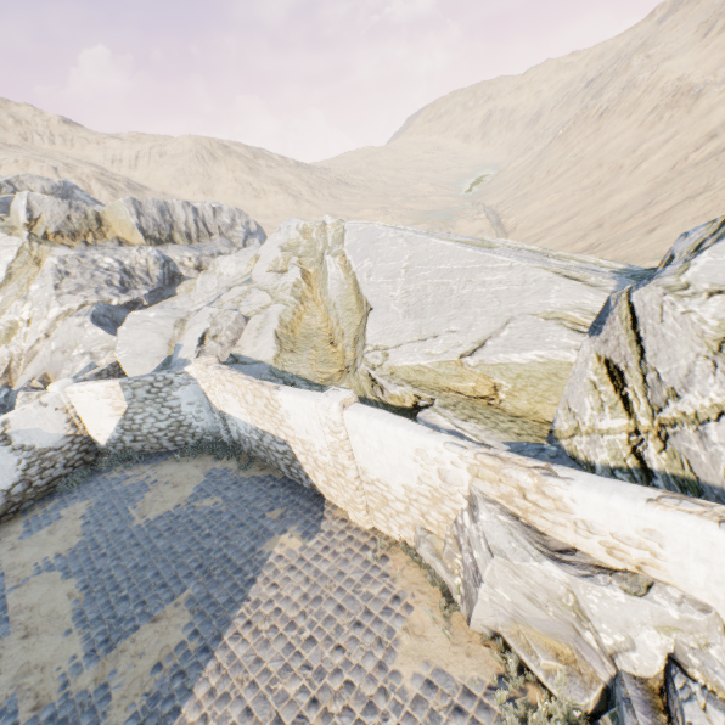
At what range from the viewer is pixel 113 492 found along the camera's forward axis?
41.0 feet

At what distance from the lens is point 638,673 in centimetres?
453

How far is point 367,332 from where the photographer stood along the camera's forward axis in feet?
37.1

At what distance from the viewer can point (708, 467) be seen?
191 inches

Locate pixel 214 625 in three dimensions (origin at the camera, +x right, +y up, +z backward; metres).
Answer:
(-2.83, -5.02, -7.47)

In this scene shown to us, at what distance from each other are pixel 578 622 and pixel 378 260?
1147cm

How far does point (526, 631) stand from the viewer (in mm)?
5701

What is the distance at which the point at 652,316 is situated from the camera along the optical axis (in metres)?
5.66

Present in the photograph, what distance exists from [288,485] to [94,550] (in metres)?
5.23

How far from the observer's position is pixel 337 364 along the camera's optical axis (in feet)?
42.0

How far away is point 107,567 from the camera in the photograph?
9.49 meters

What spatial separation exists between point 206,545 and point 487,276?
983 centimetres

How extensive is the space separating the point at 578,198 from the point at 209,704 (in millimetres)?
54016

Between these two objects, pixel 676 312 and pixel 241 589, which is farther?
pixel 241 589

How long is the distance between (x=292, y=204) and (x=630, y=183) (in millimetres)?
48165

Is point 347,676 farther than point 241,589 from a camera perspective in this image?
No

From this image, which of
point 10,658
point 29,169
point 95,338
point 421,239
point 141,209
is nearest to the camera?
point 10,658

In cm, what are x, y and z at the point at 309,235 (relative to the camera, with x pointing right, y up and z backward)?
(-291, 697, -2117)

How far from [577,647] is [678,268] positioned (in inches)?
220

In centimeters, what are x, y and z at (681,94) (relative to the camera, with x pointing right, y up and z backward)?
(3819, 3215, -4667)

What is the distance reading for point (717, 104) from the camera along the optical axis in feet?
135

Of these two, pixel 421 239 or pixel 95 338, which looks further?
pixel 95 338

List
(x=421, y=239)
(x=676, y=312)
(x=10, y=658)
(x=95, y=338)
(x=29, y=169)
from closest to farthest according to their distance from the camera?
(x=676, y=312) < (x=10, y=658) < (x=421, y=239) < (x=95, y=338) < (x=29, y=169)
